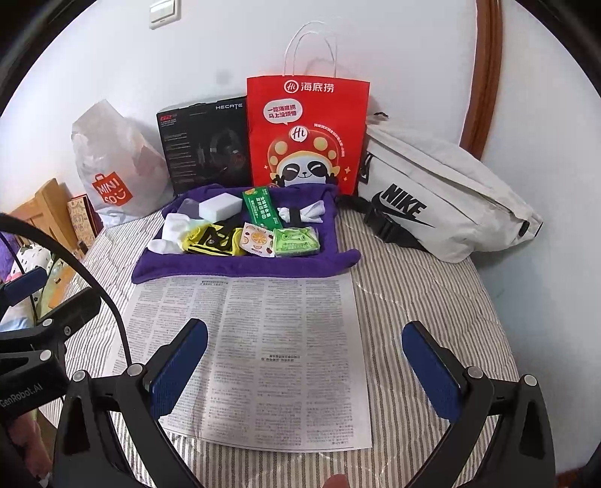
From the camera, how far is the spot at (223,146)? Round it. Write numbers in words.
seventeen inches

Do you think the spot at (245,381) or the spot at (305,186) is closer to the camera?
the spot at (245,381)

The spot at (241,186) and the spot at (287,378): which one is nearer to the camera?
the spot at (287,378)

Is the spot at (275,319) or is the spot at (406,89) the farther one from the camera?
the spot at (406,89)

